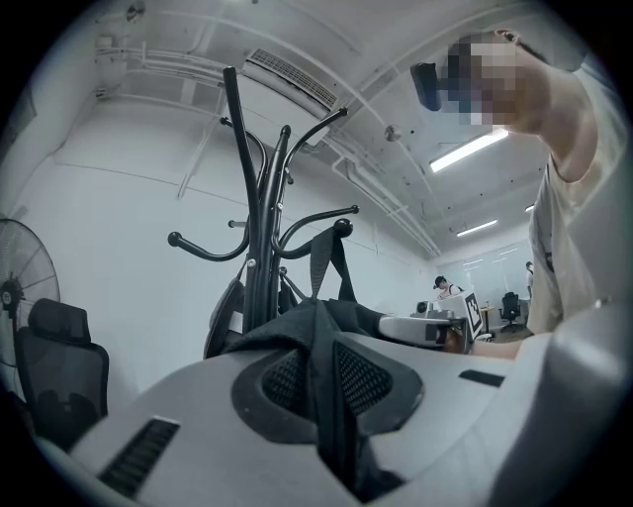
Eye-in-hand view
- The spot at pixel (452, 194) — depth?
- 268.9 centimeters.
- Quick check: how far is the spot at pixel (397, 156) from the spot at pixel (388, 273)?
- 212.3 centimeters.
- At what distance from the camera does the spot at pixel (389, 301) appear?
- 231.0 centimeters.
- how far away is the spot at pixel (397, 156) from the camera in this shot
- 221.9 centimeters.
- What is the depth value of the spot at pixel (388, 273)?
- 250.8 centimeters.
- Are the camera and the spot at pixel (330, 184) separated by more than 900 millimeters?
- Yes.
